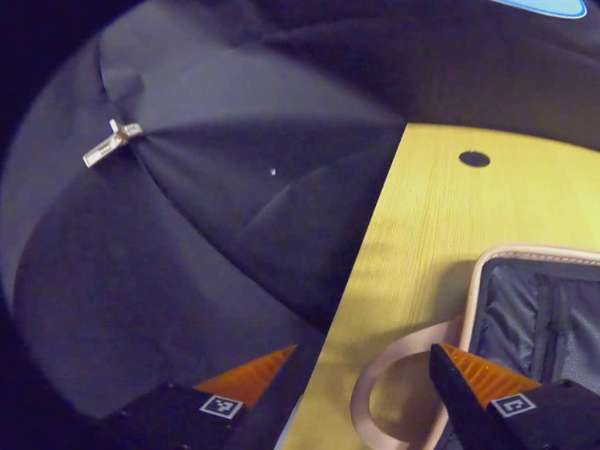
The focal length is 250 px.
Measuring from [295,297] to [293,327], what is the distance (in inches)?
2.31

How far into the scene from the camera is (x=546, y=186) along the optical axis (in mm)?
231

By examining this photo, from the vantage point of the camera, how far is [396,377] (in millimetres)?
164

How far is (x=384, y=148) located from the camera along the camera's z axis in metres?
0.466

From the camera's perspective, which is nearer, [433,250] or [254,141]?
[433,250]

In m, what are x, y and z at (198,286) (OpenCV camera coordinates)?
(-0.152, 0.095, 0.330)

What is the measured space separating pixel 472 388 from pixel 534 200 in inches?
12.67

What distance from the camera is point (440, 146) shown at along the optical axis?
367mm

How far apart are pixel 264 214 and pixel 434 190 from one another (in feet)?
0.945

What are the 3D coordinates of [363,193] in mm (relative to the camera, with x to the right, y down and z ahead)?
(120, -70, 461)

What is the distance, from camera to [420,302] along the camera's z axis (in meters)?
0.206

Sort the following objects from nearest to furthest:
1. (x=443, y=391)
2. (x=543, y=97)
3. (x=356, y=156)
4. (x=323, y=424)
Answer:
(x=443, y=391) → (x=323, y=424) → (x=543, y=97) → (x=356, y=156)

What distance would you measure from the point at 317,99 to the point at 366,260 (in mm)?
338

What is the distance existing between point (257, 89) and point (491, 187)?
0.418 m

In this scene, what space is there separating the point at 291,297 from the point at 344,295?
0.642 feet

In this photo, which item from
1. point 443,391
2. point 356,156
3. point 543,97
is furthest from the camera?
point 356,156

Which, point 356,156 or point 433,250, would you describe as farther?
point 356,156

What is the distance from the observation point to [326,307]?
0.399 meters

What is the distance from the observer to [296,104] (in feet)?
1.314

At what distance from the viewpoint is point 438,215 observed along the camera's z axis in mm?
271

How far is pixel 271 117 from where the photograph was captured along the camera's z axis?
40.0 cm

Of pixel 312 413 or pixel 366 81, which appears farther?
pixel 366 81

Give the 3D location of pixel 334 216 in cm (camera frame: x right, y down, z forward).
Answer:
(6.3, -1.7, 45.5)
